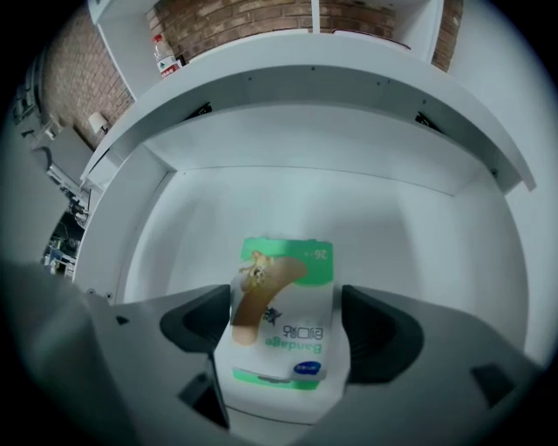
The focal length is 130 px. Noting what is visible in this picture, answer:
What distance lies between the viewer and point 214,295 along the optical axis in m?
0.07

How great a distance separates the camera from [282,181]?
0.508 feet

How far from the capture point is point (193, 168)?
0.624 ft

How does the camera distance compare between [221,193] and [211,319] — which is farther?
[221,193]

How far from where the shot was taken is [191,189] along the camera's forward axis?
0.17 m

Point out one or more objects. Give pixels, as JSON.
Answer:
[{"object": "open desk drawer", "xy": [411, 253]}]

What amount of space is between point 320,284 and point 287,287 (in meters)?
0.02

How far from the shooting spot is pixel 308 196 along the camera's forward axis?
0.14 meters

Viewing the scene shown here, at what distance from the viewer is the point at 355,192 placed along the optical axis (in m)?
0.14

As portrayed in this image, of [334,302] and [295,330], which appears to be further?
[334,302]

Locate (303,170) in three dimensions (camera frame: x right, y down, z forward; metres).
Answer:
(0.028, -0.067, 0.160)

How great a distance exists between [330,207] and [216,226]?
0.12 m

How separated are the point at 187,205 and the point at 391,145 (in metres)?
0.26

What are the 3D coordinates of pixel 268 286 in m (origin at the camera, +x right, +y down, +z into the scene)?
(-0.009, 0.045, 0.087)

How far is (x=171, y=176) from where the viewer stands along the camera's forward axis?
0.20 meters

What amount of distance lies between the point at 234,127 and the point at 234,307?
175 mm

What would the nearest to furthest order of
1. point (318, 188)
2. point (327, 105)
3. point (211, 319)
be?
point (211, 319) → point (327, 105) → point (318, 188)

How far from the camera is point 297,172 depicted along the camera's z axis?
159mm
